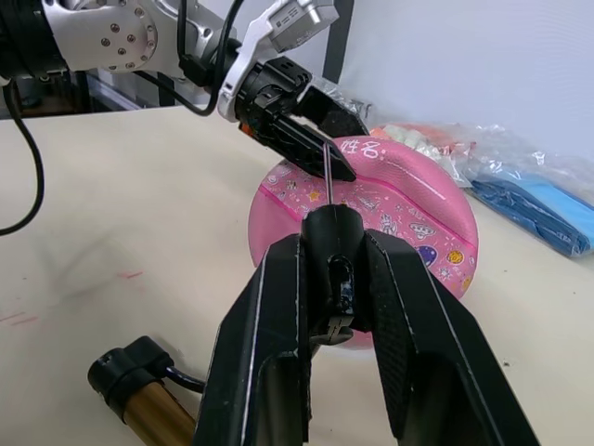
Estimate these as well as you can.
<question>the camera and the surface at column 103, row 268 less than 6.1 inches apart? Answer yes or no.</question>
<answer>no</answer>
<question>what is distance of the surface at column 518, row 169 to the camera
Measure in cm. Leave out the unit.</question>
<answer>56.4</answer>
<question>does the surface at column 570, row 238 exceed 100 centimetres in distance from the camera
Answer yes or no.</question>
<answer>no</answer>
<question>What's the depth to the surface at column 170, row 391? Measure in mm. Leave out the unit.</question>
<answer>235</answer>
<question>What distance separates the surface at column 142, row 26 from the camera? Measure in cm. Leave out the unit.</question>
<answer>25.3</answer>
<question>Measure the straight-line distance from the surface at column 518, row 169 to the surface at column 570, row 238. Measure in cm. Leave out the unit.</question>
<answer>13.6</answer>
